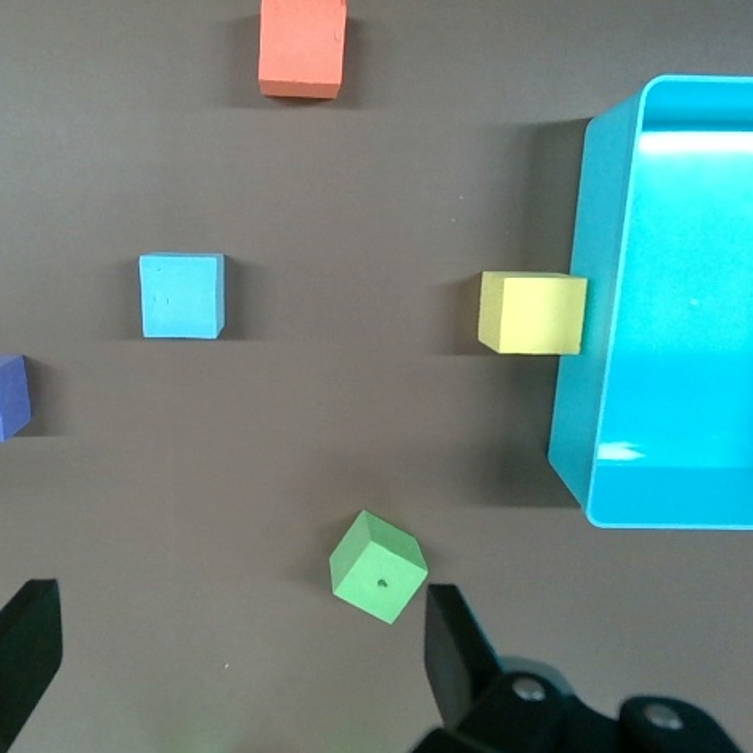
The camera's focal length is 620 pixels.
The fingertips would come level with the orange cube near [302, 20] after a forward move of 30 cm.
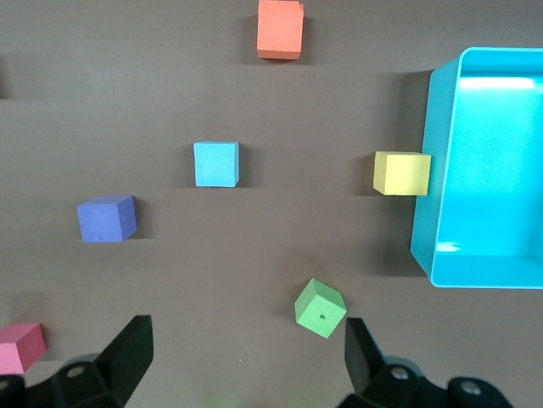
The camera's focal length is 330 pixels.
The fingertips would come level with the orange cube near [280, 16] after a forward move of 30 cm.
